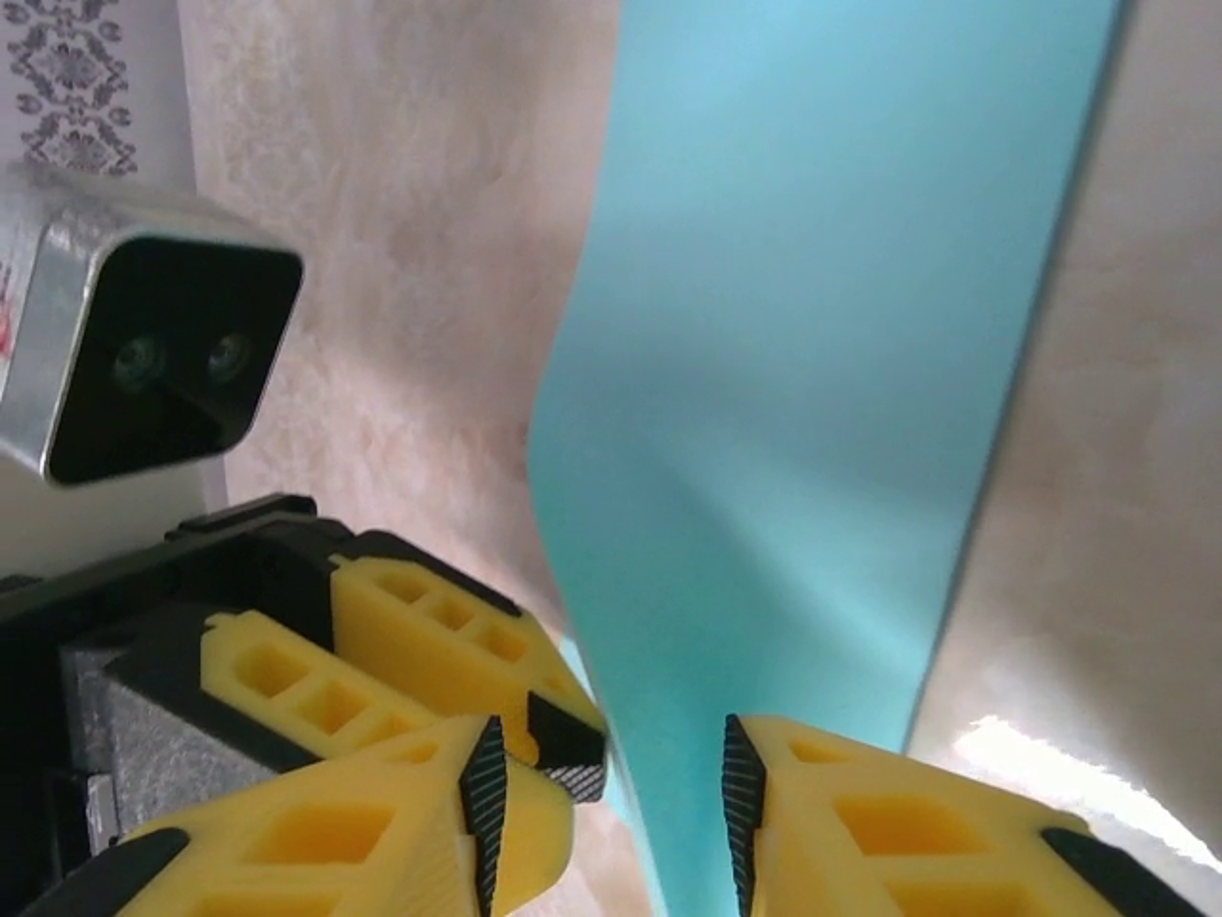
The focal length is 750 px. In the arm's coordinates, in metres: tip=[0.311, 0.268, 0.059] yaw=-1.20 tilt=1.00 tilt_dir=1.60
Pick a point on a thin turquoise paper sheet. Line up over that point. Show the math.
Thin turquoise paper sheet: pixel (833, 182)
Going straight down, the gripper lands at: (861, 658)
Offset right in the image ≈ -0.009 m
Offset up in the image ≈ 0.074 m
Image right, in the arm's axes = (cos(yaw), sin(yaw)) = (cos(-1.20), sin(-1.20)) = (0.362, -0.932)
Image up, in the arm's axes = (-sin(yaw), cos(yaw)) = (0.932, 0.362)
Move = offset right · image right + offset up · image up = -0.009 · (0.362, -0.932) + 0.074 · (0.932, 0.362) = (0.066, 0.035) m
Goal = tip + move = (0.311, 0.268) + (0.066, 0.035) = (0.377, 0.303) m
Distance to move = √(0.066² + 0.035²) = 0.075 m
Lined up before the move (within 0.02 m)? 0.075 ≥ 0.02, so no
